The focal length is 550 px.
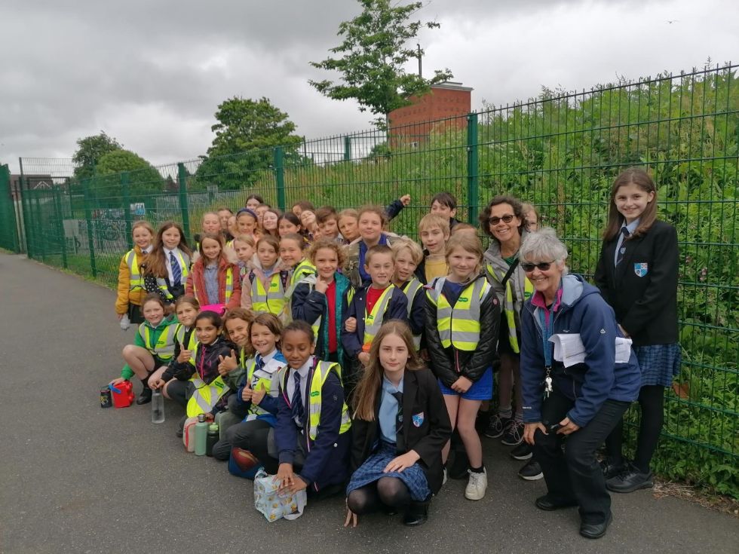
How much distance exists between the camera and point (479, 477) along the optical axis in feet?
11.6

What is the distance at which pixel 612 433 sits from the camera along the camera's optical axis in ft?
11.9

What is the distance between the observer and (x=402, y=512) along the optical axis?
333 centimetres

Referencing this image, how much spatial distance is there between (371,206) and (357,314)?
1037 millimetres

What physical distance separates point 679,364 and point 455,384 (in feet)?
4.49

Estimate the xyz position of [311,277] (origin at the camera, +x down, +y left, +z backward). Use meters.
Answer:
(0.01, 0.47, -4.41)

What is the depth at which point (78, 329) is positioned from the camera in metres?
8.34

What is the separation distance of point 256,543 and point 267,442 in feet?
2.34

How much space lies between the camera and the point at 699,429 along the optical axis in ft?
11.6

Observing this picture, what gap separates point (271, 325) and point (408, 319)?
3.42ft

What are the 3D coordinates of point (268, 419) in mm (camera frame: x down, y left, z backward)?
(1025, 724, -3953)

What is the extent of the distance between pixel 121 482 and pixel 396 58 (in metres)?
21.5

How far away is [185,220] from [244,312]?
555 cm

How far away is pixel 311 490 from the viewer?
11.6ft

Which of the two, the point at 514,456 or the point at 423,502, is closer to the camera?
the point at 423,502

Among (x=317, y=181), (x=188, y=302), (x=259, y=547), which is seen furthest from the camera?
(x=317, y=181)

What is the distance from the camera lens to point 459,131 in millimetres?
4887

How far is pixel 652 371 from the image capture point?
11.0 feet

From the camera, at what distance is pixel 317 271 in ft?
14.0

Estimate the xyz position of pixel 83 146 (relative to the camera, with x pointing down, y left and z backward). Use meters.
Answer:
(-18.53, 40.64, -78.06)

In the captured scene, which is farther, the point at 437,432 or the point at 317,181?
the point at 317,181

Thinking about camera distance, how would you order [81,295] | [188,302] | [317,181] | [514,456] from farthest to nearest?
[81,295], [317,181], [188,302], [514,456]

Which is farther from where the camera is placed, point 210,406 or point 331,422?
point 210,406
